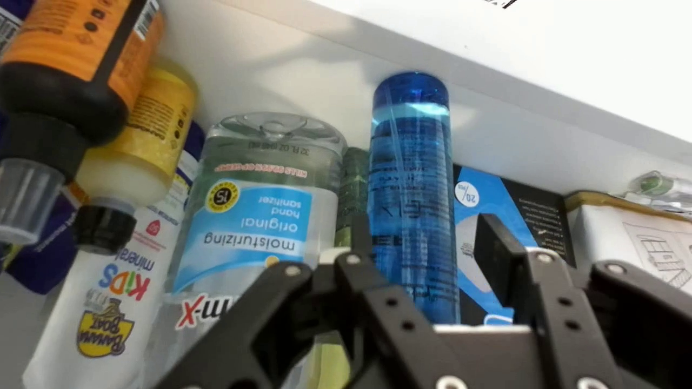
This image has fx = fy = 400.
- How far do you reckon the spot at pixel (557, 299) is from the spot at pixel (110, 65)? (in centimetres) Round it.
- 18 cm
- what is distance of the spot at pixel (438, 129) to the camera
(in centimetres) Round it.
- 22 cm
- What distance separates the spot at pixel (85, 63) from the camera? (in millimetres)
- 154 mm
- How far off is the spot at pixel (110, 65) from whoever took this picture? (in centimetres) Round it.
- 16 cm
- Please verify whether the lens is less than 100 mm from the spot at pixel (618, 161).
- nope
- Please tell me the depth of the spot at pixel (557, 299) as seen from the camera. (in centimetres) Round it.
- 10 cm
